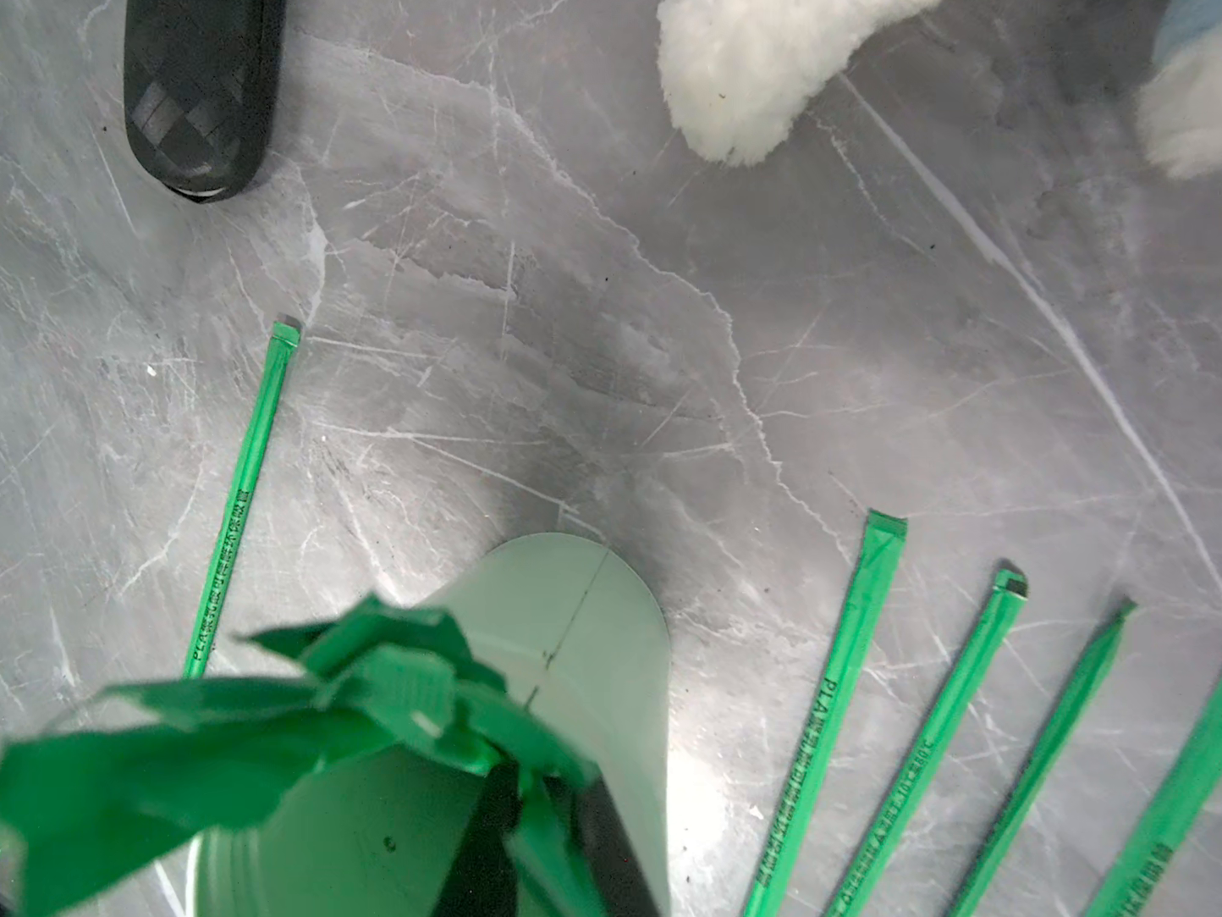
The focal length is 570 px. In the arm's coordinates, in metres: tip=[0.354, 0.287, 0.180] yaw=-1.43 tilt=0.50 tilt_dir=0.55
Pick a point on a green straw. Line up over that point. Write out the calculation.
Green straw: pixel (883, 530)
Where the gripper would land: (609, 590)
Offset right in the image ≈ 0.107 m
Offset up in the image ≈ 0.027 m
Image right, in the arm's axes = (cos(yaw), sin(yaw)) = (cos(-1.43), sin(-1.43)) = (0.140, -0.990)
Image up, in the arm's axes = (-sin(yaw), cos(yaw)) = (0.990, 0.140)
Move = offset right · image right + offset up · image up = 0.107 · (0.140, -0.990) + 0.027 · (0.990, 0.140) = (0.042, -0.102) m
Goal = tip + move = (0.354, 0.287) + (0.042, -0.102) = (0.396, 0.185) m
Length of the move = √(0.042² + (-0.102)²) = 0.110 m
Lined up before moving (within 0.02 m)? 0.110 ≥ 0.02, so no
